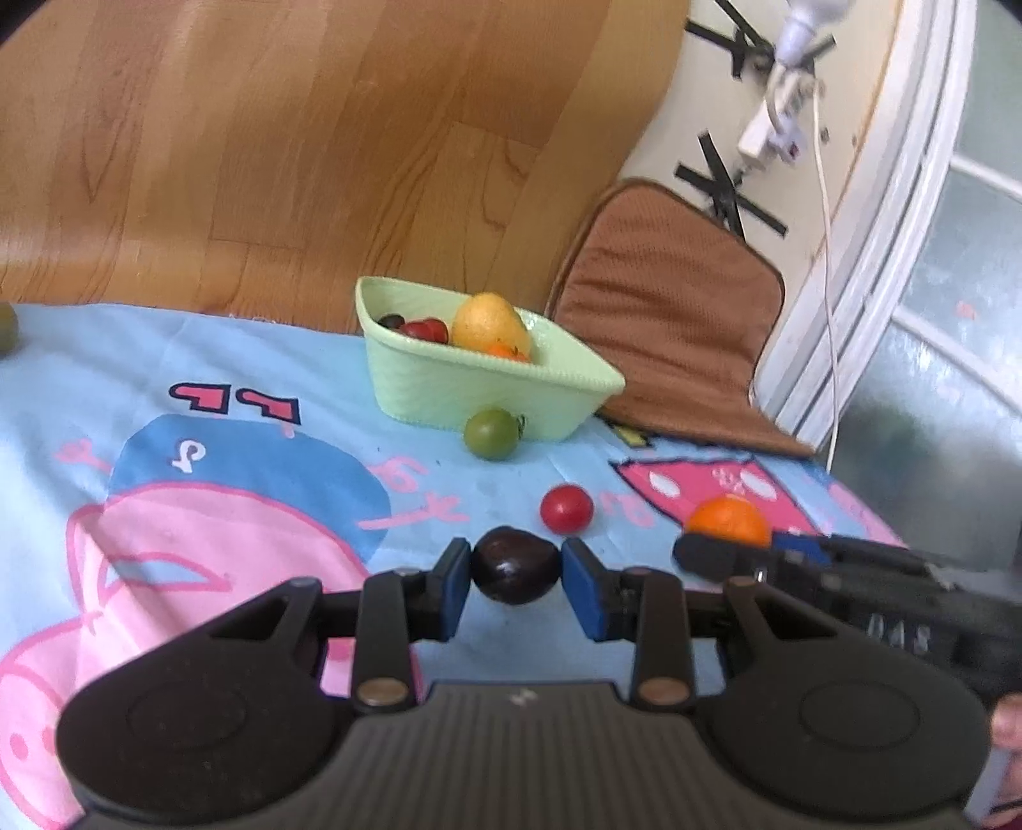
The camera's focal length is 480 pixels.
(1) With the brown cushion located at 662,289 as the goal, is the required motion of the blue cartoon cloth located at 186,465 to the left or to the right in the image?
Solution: right
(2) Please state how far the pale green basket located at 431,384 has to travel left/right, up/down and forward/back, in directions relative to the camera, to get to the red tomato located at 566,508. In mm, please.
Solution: 69 mm right, 62 mm down, 29 mm back
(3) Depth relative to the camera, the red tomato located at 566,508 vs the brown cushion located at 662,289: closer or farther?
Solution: closer
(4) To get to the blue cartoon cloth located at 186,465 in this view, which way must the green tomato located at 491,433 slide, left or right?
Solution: left
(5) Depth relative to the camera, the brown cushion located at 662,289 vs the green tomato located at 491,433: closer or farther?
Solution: farther
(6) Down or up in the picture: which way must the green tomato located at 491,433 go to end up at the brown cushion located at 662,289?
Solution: up
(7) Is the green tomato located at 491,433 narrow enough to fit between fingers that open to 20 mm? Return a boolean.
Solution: false
